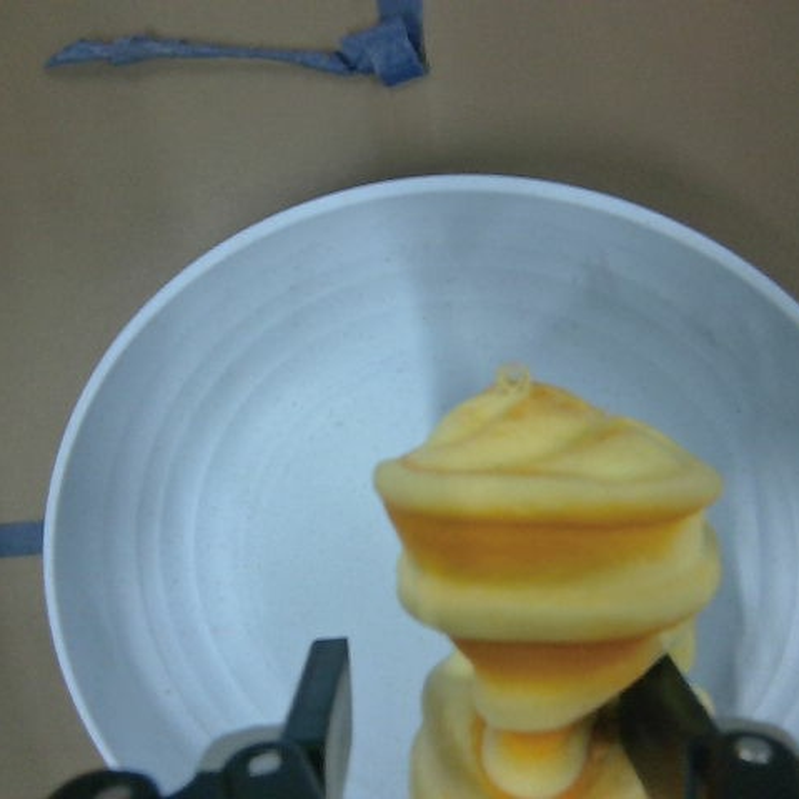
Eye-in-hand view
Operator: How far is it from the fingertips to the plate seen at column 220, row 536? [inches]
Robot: 3.3
